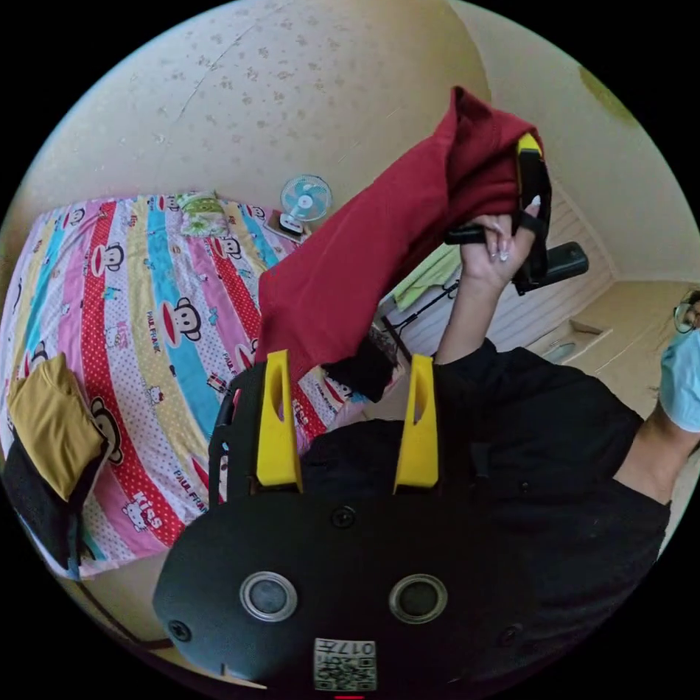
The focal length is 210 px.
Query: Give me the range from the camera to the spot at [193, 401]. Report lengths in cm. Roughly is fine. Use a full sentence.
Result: The photo places the spot at [193, 401] at a depth of 50 centimetres.
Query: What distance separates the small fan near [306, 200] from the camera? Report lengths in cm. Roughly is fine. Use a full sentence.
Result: The depth of the small fan near [306, 200] is 110 centimetres.
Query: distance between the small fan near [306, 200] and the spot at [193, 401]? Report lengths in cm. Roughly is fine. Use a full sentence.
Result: The distance separating the small fan near [306, 200] and the spot at [193, 401] is roughly 126 centimetres.
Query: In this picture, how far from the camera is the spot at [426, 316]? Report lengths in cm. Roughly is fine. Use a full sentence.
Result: The photo places the spot at [426, 316] at a depth of 214 centimetres.
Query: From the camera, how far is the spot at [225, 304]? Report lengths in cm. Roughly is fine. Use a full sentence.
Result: The z-distance from the camera to the spot at [225, 304] is 74 centimetres.
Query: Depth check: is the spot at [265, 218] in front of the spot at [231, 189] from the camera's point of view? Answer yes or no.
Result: no
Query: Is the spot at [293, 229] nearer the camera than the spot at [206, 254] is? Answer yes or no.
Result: no
